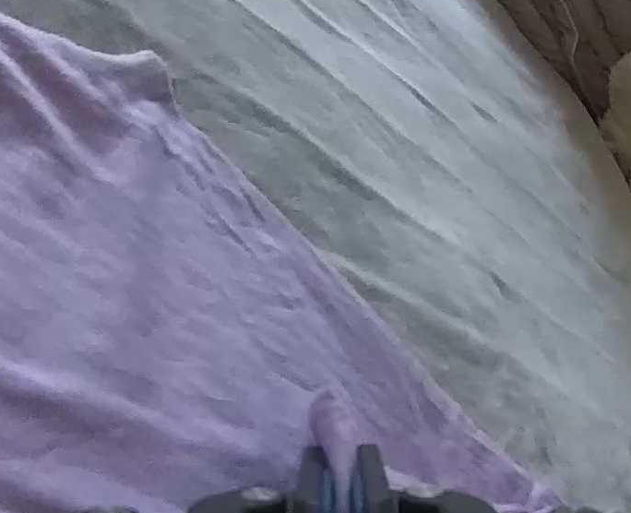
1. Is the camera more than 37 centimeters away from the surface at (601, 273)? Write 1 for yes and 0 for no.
1
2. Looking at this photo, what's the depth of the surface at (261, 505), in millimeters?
approx. 99 millimeters
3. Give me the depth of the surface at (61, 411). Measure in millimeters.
approx. 123 millimeters
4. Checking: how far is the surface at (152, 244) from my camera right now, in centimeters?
approx. 16.3 centimeters
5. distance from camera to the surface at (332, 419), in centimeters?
approx. 17.1 centimeters
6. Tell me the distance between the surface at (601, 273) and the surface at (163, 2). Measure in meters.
approx. 0.404 meters
